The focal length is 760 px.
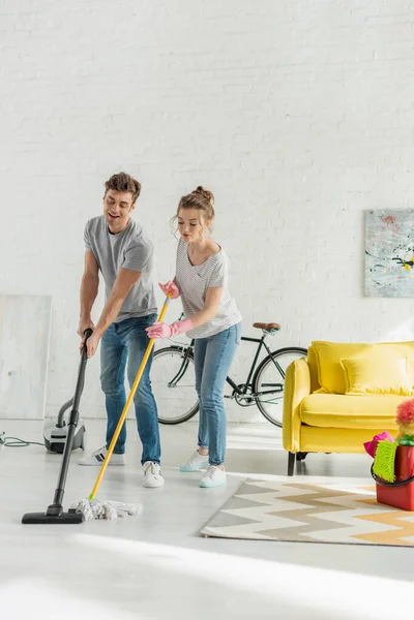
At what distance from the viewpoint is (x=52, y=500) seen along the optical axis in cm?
330

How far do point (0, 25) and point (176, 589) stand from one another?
6008 millimetres

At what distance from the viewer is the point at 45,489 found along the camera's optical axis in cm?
355

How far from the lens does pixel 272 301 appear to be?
6.32 m

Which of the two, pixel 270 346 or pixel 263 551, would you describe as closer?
pixel 263 551

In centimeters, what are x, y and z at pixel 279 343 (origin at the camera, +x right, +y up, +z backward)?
(60, -28, -630)

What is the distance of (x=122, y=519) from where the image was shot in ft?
9.61

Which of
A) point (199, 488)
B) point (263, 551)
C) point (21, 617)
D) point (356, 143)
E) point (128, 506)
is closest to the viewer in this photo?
point (21, 617)

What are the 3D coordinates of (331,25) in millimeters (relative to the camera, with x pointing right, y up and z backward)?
(1032, 2360, -6309)

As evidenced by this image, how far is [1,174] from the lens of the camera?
6.73m

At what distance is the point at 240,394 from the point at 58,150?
2646 mm

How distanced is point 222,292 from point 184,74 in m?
3.52

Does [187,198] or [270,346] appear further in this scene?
[270,346]

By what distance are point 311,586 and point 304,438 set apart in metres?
1.82

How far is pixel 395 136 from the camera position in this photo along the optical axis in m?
6.18

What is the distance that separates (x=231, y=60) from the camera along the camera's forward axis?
6.42 metres

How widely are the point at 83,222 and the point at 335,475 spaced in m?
3.56

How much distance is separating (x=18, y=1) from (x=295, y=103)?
267 cm

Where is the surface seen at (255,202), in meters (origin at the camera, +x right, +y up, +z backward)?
(0.40, 0.90, -6.36)

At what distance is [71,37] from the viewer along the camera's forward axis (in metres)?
6.68

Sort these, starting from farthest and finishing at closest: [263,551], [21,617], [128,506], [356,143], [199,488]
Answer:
[356,143]
[199,488]
[128,506]
[263,551]
[21,617]

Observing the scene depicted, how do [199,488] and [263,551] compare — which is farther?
[199,488]

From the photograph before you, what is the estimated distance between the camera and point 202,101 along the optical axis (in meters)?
6.45
